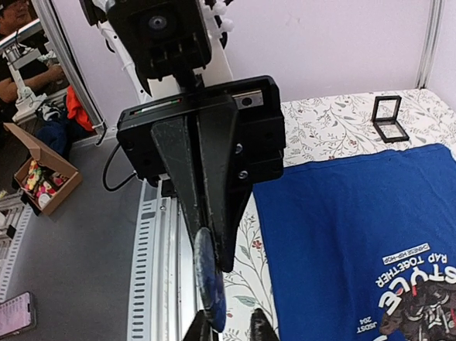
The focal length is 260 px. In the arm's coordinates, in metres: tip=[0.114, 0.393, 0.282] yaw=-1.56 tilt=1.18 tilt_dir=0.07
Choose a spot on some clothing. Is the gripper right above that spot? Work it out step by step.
Clothing: pixel (368, 233)
Where the gripper would land: (229, 318)
Offset right in the picture ≈ 0.190 m
Offset up in the picture ≈ 0.170 m
Picture right, in the arm's axes = (cos(yaw), sin(yaw)) = (cos(-1.56), sin(-1.56)) = (0.011, -1.000)
Picture up, in the arm's axes = (-sin(yaw), cos(yaw)) = (1.000, 0.011)
Move = offset right × picture right + offset up × picture up = 0.190 × (0.011, -1.000) + 0.170 × (1.000, 0.011) = (0.172, -0.188) m
Target = tip + move = (0.114, 0.393) + (0.172, -0.188) = (0.286, 0.205) m
Distance to move = √(0.172² + (-0.188)²) = 0.255 m
Lined up (within 0.02 m)? 0.255 ≥ 0.02, so no
